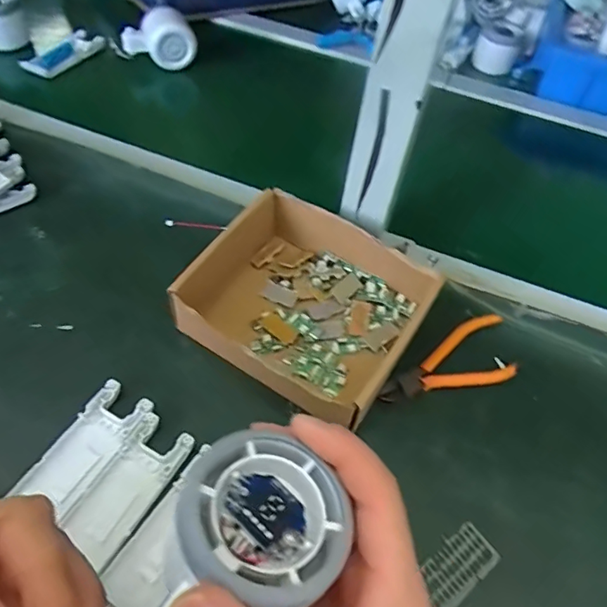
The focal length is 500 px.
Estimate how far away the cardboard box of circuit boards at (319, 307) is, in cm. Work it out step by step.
Opposite edges: (201, 253), (393, 370)
Real span across the line of sight ≈ 17.6 cm
Span in pixels = √((393 - 201)² + (370 - 253)²) = 225 px
Distance from the camera = focal length × real span / span in pixels = 500 × 17.6 / 225 = 39.1 cm
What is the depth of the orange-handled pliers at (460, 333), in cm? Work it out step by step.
Opposite edges: (378, 397), (517, 365)
Real span across the line of sight ≈ 11.4 cm
Span in pixels = √((517 - 378)² + (397 - 365)²) = 143 px
Distance from the camera = focal length × real span / span in pixels = 500 × 11.4 / 143 = 39.9 cm
